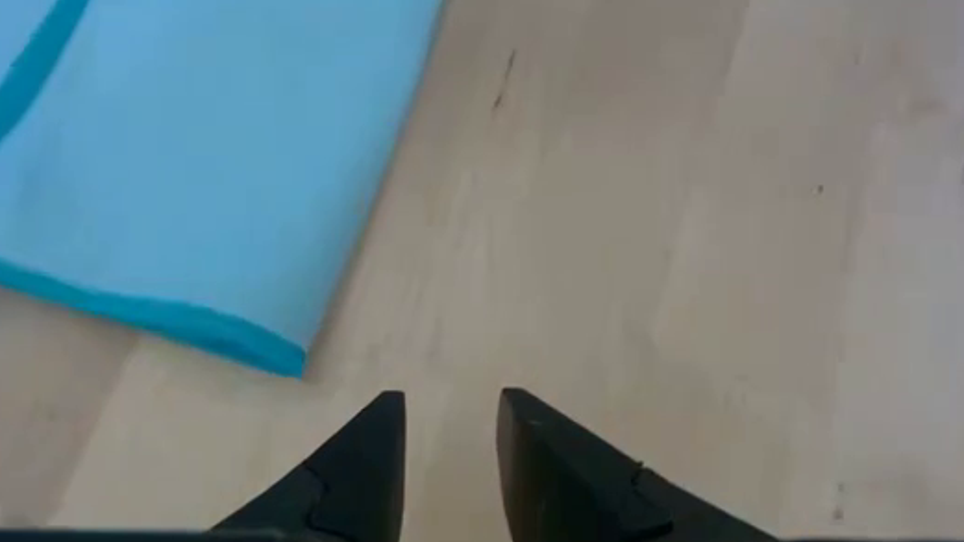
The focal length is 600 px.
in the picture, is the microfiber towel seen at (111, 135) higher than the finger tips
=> Yes
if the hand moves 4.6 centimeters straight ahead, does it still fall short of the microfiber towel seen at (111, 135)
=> Yes
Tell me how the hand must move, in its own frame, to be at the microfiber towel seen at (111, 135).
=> 4.1 inches to the left, 1.8 inches up, 4.2 inches forward
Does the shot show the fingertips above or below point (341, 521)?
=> Above
